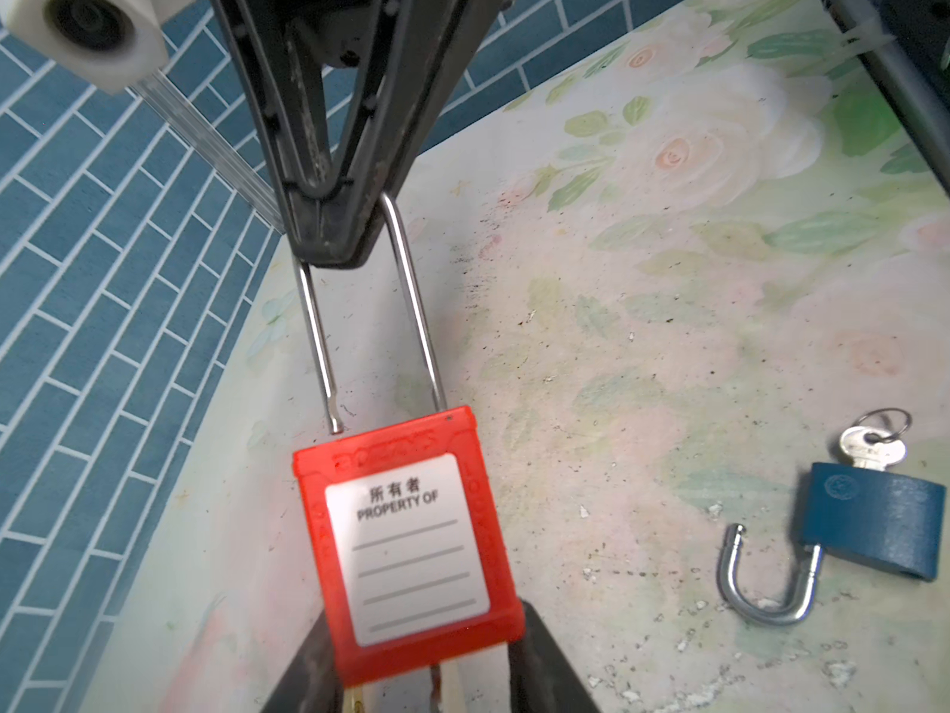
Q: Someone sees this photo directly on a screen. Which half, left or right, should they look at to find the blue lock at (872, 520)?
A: Right.
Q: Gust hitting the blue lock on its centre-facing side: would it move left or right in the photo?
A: Right.
